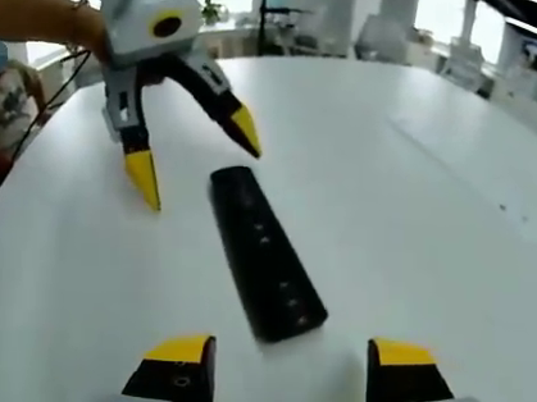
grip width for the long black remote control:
4 cm
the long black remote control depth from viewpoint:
15 cm
